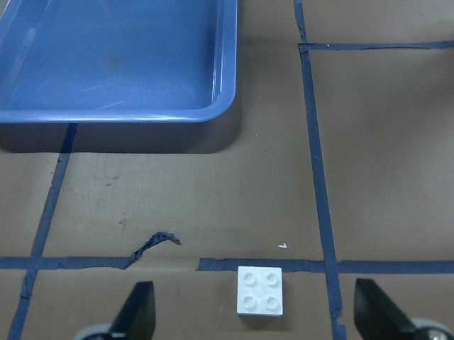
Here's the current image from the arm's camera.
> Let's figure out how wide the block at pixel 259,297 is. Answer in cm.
3.1 centimetres
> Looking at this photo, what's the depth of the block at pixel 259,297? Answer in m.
0.230 metres
